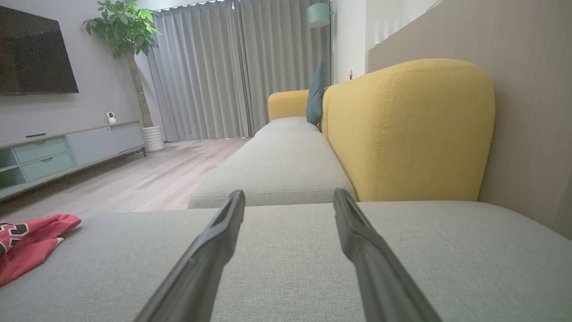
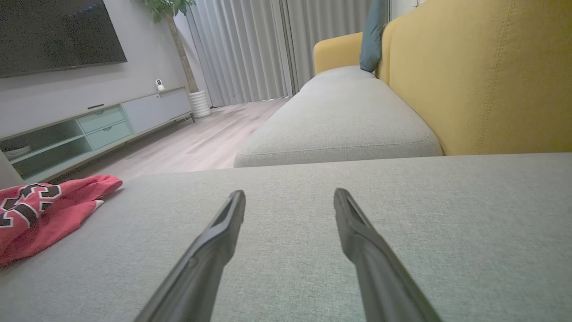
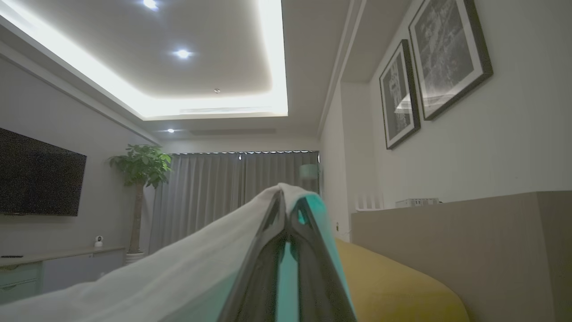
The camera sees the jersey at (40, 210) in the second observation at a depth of 0.31 m.
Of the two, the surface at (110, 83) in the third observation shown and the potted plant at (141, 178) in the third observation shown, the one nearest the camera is the surface at (110, 83) in the third observation shown.
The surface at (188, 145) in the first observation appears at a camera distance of 3.60 m.
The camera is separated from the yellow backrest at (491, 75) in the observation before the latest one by 0.38 m.
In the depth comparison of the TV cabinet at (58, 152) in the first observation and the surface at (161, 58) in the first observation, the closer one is the TV cabinet at (58, 152) in the first observation.
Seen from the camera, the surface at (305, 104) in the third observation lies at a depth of 3.09 m.
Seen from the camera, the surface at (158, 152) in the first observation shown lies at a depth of 3.28 m.
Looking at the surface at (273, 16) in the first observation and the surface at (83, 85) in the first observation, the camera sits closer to the surface at (83, 85) in the first observation.
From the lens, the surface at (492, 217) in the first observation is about 0.41 m away.
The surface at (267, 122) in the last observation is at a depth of 3.67 m.
